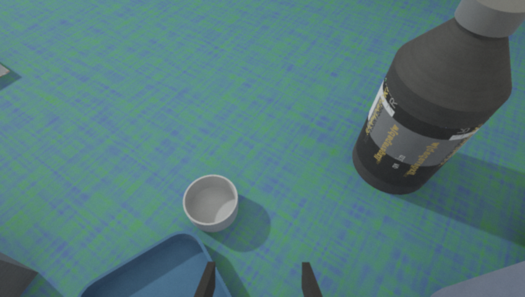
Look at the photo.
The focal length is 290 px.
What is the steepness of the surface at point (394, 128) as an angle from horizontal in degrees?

90

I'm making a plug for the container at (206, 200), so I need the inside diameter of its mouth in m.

0.04

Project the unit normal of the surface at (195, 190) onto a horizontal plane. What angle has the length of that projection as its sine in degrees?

87

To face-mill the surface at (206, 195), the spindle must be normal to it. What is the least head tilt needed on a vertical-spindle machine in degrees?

0

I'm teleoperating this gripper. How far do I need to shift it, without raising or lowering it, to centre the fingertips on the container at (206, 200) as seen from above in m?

0.08

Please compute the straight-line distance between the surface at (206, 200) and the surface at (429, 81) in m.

0.18

